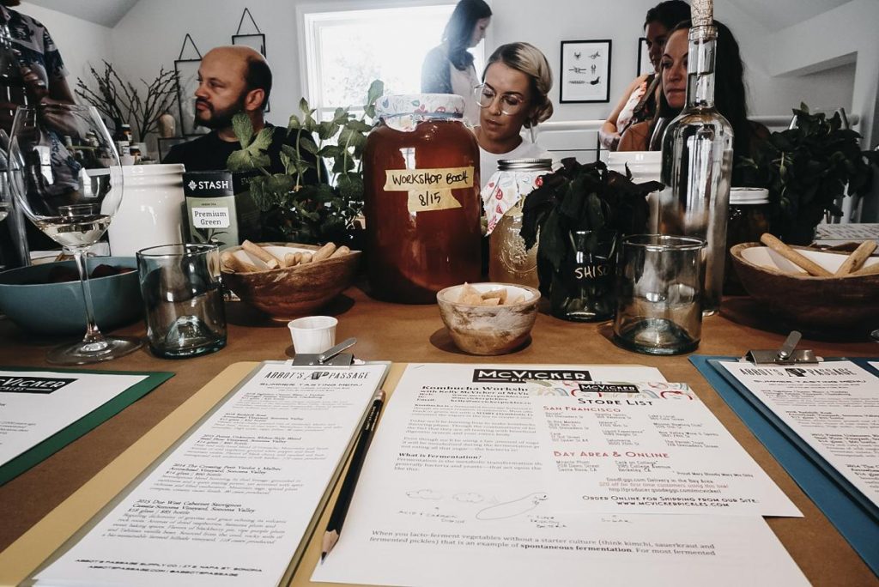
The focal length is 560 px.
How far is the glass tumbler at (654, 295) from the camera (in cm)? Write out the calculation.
Opposite edges: (659, 234), (659, 355)
Actual size ≈ 14.4 cm
Size in pixels = 355 − 234 = 121 px
Distance from the camera = focal length × actual size ÷ size in pixels = 560 × 14.4 ÷ 121 = 66.6 cm
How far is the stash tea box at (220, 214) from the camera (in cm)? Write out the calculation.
Opposite edges: (220, 170), (220, 249)
Actual size ≈ 13.1 cm
Size in pixels = 249 − 170 = 79 px
Distance from the camera = focal length × actual size ÷ size in pixels = 560 × 13.1 ÷ 79 = 92.9 cm
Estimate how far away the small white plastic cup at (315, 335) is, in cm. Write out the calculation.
Opposite edges: (287, 326), (337, 326)
Actual size ≈ 5.8 cm
Size in pixels = 337 − 287 = 50 px
Distance from the camera = focal length × actual size ÷ size in pixels = 560 × 5.8 ÷ 50 = 65.0 cm
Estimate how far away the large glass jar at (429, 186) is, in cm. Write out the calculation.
Opposite edges: (419, 94), (424, 303)
Actual size ≈ 33.6 cm
Size in pixels = √((424 − 419)² + (303 − 94)²) = 209 px
Distance from the camera = focal length × actual size ÷ size in pixels = 560 × 33.6 ÷ 209 = 90.0 cm
